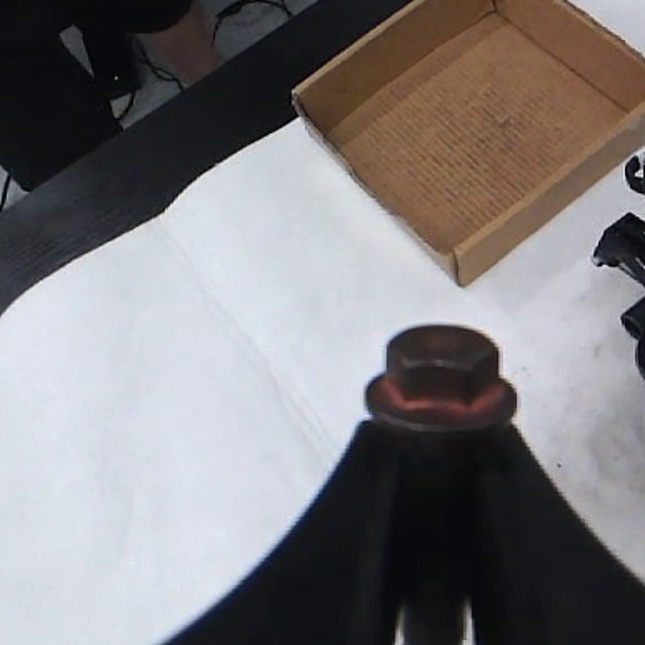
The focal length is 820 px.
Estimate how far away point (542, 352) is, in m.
0.422
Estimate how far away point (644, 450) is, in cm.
39.0
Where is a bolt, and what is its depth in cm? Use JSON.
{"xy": [437, 379], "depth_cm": 10.4}
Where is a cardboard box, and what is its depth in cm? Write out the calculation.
Pixel: (477, 119)
Endpoints: (371, 194), (591, 19)
Size in the image = sqrt((591 - 371)^2 + (194 - 19)^2) = 281 px
Real size ≈ 16.3 cm
Depth = focal length * real size / size in the image = 820 * 16.3 / 281 = 47.6 cm
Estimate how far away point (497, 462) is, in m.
0.102
